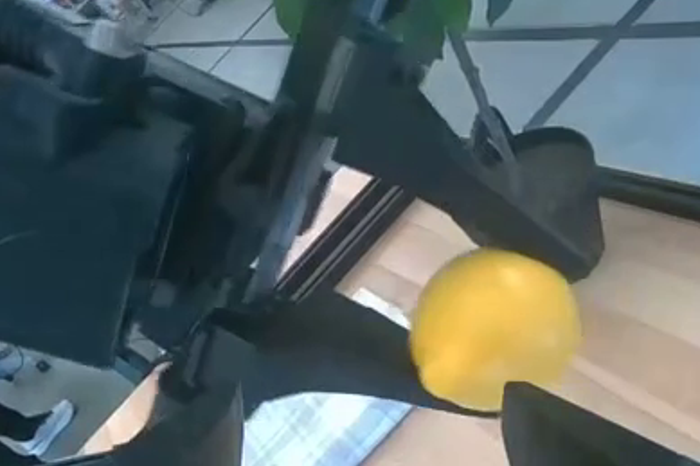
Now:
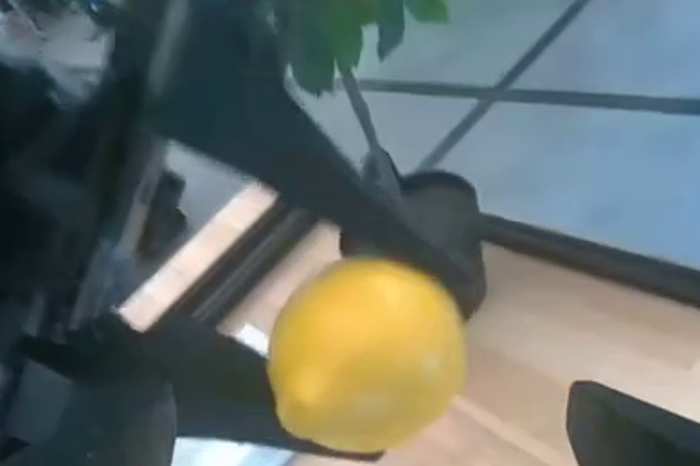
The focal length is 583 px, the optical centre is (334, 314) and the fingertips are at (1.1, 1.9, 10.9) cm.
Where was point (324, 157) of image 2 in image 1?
[454, 159]
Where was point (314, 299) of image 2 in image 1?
[447, 285]
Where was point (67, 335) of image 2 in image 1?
[244, 307]
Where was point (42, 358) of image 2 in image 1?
[226, 326]
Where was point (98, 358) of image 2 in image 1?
[267, 326]
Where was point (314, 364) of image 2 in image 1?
[452, 340]
